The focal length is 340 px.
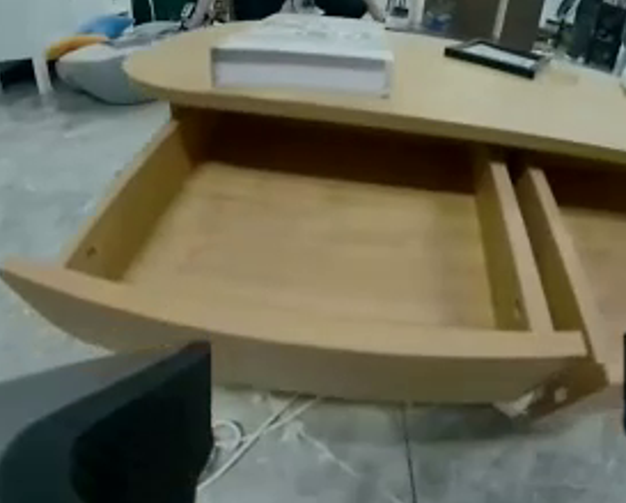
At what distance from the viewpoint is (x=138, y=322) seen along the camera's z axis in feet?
0.70

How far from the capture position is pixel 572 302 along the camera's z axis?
0.20 meters

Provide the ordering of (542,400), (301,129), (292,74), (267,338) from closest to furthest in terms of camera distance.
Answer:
1. (267,338)
2. (542,400)
3. (292,74)
4. (301,129)

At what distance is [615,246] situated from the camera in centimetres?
29.0

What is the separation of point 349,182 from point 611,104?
0.40 m

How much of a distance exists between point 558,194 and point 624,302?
0.524ft

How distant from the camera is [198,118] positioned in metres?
0.38

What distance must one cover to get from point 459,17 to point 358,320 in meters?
1.59

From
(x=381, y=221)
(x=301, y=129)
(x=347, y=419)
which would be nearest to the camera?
(x=381, y=221)

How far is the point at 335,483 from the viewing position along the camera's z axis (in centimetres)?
46.1

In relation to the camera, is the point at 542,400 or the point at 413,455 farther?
the point at 413,455

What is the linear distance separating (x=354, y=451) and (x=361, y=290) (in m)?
0.33

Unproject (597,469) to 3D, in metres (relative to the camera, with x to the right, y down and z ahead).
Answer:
(0.399, 0.371, 0.394)

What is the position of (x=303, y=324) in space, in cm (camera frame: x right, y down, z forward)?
(-0.5, 3.8, 18.9)

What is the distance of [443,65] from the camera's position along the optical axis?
0.41m

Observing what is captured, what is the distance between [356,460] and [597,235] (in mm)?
442

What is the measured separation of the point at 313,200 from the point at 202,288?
135 mm

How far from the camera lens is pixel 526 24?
1211 millimetres

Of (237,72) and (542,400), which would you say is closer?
(542,400)

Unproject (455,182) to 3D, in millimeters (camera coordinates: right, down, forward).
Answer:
(160, -77, 368)

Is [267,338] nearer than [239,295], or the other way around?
[267,338]

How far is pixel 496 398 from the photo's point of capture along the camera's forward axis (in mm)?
234

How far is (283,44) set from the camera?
0.30 metres
